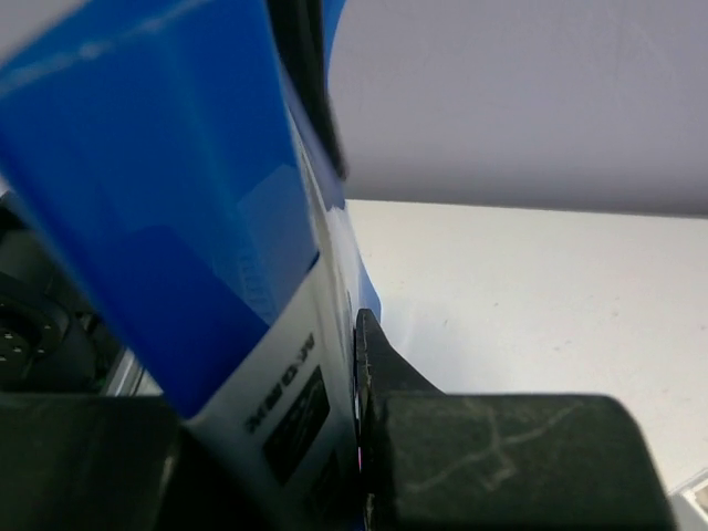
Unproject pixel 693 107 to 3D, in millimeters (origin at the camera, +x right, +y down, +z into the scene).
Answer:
(364, -171, 474)

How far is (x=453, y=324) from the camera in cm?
39.5

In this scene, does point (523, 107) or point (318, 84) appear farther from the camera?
point (523, 107)

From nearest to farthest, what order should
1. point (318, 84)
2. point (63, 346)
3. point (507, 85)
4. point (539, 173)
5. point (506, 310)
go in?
point (318, 84) → point (63, 346) → point (506, 310) → point (507, 85) → point (539, 173)

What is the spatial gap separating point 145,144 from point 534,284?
17.14 inches

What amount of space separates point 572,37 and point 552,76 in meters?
0.040

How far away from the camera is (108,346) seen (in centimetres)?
34.8

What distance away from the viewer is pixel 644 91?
0.463m

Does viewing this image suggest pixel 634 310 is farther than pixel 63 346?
Yes

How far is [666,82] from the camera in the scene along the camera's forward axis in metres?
0.456

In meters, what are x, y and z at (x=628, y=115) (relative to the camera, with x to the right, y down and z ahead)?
(0.298, -0.165, 0.482)

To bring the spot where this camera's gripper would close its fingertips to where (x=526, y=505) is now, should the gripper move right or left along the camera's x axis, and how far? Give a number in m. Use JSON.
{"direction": "right", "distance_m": 0.016}

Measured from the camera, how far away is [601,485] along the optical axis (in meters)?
0.030

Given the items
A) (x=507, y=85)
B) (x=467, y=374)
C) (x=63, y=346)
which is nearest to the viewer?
(x=63, y=346)

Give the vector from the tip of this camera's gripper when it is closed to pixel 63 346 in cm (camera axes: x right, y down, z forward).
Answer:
(-19.3, 3.7, 13.6)

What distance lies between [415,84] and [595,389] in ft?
1.122

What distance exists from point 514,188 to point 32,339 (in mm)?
508

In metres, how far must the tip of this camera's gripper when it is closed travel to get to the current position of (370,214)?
0.357

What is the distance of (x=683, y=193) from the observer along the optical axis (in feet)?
1.810

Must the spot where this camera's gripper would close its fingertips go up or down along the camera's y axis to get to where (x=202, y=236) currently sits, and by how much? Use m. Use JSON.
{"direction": "up", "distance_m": 0.022}

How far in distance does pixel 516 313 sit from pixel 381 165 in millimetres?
241

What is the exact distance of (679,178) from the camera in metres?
0.537

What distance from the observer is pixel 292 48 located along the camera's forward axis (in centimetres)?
9.9

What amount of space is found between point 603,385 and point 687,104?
33.7 centimetres

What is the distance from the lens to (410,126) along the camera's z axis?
49.6 cm

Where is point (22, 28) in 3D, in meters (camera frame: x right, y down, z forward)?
(-0.339, -0.234, 0.430)

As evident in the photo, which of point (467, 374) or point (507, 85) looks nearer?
point (467, 374)
